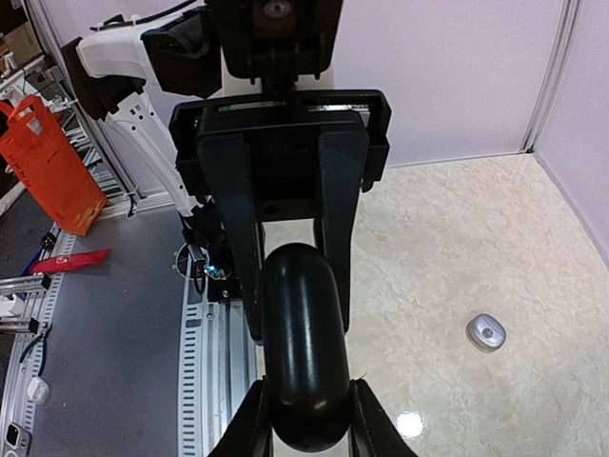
the depth at the spot at pixel (477, 65)?
Around 21.7 inches.
Is the distance from the camera to the spot at pixel (90, 246) greater than the distance to the spot at pixel (426, 323)? Answer yes or no.
Yes.
distance from camera to the spot at pixel (188, 436)?
Around 15.3 inches.
Which one is deeper in the image, the spot at pixel (540, 134) or the spot at pixel (522, 247)?
The spot at pixel (540, 134).
